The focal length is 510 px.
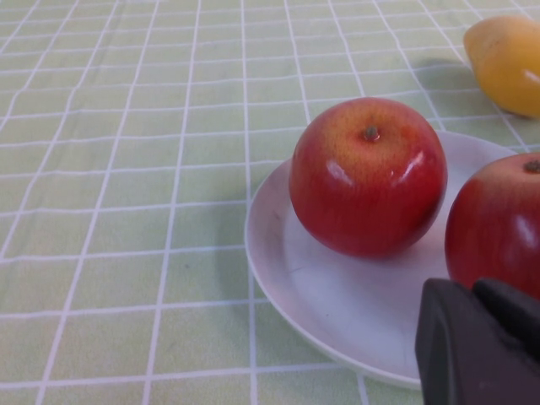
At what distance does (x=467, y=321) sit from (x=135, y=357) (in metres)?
0.19

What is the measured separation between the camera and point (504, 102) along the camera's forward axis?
0.37 meters

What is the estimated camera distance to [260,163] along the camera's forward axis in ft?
1.17

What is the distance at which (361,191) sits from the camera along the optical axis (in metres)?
0.23

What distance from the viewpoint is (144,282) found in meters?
0.28

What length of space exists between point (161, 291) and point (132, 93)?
0.736ft

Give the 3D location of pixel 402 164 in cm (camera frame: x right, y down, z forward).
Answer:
(6.2, -2.0, 23.2)

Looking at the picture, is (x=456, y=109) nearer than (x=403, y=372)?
No

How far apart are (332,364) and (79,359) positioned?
121 millimetres

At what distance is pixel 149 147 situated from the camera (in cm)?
37.7

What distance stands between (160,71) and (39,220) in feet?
0.66

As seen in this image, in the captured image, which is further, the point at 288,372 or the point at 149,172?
the point at 149,172

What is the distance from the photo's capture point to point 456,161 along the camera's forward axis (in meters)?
0.33

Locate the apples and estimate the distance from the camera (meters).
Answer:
[368, 175], 0.232 meters

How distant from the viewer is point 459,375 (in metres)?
0.07

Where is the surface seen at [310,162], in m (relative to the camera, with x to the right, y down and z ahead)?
(0.021, -0.023, 0.246)

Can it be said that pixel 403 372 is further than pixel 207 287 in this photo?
No

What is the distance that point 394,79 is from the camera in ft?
1.42
